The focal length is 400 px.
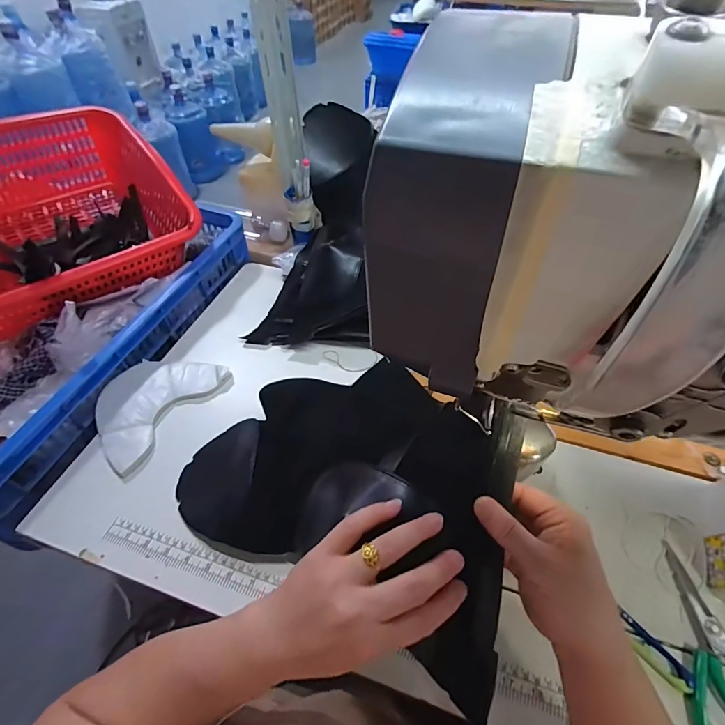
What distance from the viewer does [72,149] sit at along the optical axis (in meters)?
0.73

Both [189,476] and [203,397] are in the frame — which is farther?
[203,397]

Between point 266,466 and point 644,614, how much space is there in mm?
412

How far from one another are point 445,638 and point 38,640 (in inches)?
52.01

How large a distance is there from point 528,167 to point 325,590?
25.0 cm

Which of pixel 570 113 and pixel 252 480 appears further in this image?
pixel 252 480

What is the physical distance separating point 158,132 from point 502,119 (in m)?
2.37

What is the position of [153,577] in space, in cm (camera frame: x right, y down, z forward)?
(-21.5, 22.2, 41.7)

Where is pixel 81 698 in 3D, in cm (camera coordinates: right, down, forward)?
(-21.0, 25.1, 30.2)

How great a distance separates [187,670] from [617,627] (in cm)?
29.7

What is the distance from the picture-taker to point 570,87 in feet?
0.40

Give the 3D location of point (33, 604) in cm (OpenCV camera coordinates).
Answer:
(-86.3, 63.6, 106.3)

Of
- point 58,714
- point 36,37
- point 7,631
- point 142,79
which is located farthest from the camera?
point 142,79

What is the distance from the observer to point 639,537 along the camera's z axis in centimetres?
43.2

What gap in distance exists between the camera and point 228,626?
28.7cm

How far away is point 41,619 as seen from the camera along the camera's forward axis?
106.9cm

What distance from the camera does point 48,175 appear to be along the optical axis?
2.414 feet

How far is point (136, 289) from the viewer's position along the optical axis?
2.101 feet

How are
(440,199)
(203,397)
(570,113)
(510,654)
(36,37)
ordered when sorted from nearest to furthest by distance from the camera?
(570,113) < (440,199) < (510,654) < (203,397) < (36,37)

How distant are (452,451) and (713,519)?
323mm

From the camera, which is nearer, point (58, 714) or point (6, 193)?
point (58, 714)

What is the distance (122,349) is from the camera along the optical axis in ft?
1.86

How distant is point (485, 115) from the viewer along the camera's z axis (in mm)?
124
